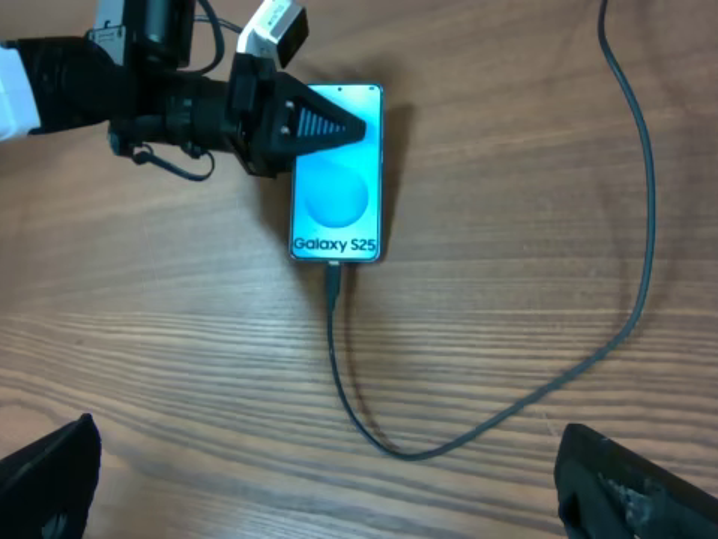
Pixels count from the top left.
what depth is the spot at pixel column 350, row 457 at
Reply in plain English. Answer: Roughly 0.342m.
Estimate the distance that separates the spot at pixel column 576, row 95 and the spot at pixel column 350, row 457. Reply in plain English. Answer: That's roughly 0.300m.
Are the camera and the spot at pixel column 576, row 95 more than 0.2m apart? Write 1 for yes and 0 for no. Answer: 1
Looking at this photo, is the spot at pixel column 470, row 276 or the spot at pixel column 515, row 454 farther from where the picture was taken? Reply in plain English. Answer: The spot at pixel column 470, row 276 is further away.
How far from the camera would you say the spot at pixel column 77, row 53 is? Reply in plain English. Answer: Somewhere near 0.304m.
